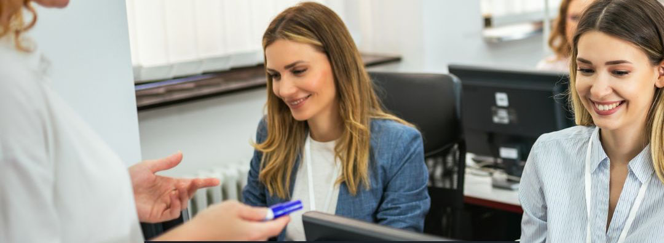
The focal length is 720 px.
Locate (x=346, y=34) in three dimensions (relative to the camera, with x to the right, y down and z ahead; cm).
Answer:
(4, -24, 200)

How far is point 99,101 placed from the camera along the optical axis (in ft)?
5.24

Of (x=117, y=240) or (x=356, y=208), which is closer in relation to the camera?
(x=117, y=240)

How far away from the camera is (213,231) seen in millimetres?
1021

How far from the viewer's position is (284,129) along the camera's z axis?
2086 millimetres

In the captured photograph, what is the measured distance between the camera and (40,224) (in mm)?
986

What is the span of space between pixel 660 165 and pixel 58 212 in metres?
1.20

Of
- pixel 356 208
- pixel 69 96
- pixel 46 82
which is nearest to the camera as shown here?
pixel 46 82

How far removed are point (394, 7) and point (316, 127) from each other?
195cm

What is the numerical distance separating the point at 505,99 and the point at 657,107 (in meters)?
1.00

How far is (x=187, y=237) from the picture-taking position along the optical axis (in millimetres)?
1024

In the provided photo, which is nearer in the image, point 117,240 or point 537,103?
point 117,240

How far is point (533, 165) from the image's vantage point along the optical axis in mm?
1728

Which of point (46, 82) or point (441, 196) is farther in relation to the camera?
point (441, 196)

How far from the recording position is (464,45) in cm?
418

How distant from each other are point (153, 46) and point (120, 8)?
1.30 meters

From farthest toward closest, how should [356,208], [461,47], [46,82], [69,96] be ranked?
1. [461,47]
2. [356,208]
3. [69,96]
4. [46,82]

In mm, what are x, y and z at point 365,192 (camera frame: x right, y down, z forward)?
(90, 191, 1947)

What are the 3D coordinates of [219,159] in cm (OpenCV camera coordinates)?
(-49, 16, 316)

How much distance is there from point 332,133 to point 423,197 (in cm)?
31

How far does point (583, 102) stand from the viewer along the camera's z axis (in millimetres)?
1644

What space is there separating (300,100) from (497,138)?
3.25ft

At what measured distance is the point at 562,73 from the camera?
93.3 inches
